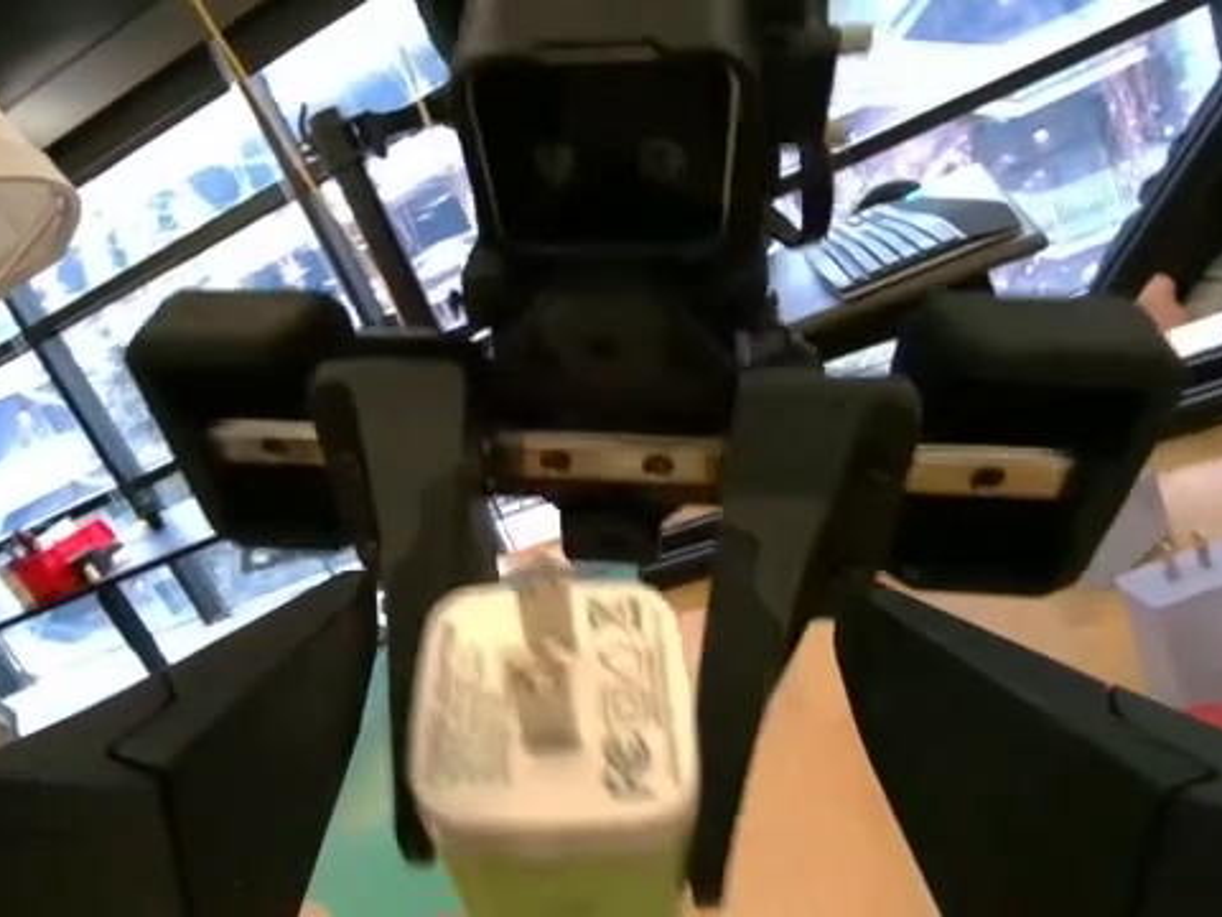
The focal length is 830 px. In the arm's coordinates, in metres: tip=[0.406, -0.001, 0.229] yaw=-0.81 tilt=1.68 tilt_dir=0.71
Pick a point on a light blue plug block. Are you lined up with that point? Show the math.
Light blue plug block: pixel (1207, 612)
Spot straight below the gripper: (603, 610)
Error right in the picture ≈ 0.202 m
Error up in the picture ≈ 0.198 m
Picture right, in the arm's axes = (cos(yaw), sin(yaw)) = (cos(-0.81), sin(-0.81)) = (0.689, -0.724)
Picture up, in the arm's axes = (-sin(yaw), cos(yaw)) = (0.724, 0.689)
Move = error right × picture right + error up × picture up = 0.202 × (0.689, -0.724) + 0.198 × (0.724, 0.689) = (0.283, -0.010) m
Target = tip + move = (0.406, -0.001) + (0.283, -0.010) = (0.689, -0.011) m
Distance to move = √(0.283² + (-0.010)²) = 0.283 m
Lined up (within 0.02 m)? 0.283 ≥ 0.02, so no
